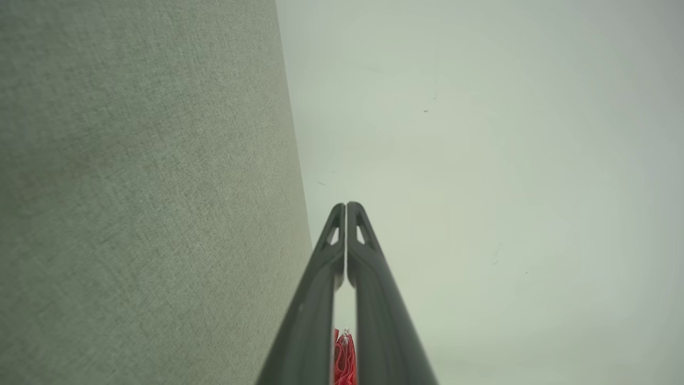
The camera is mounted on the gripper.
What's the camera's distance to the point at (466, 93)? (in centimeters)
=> From the lens, the point at (466, 93) is about 40 cm away.
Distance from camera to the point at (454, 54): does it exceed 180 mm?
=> yes
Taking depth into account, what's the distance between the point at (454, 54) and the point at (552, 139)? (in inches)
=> The distance from the point at (454, 54) to the point at (552, 139) is 8 in.
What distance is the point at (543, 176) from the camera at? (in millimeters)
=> Relative to the camera, the point at (543, 176) sits at a depth of 422 mm.
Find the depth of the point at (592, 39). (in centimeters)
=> Measured from the camera, the point at (592, 39) is 34 cm away.
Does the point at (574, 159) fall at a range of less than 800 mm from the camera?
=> yes
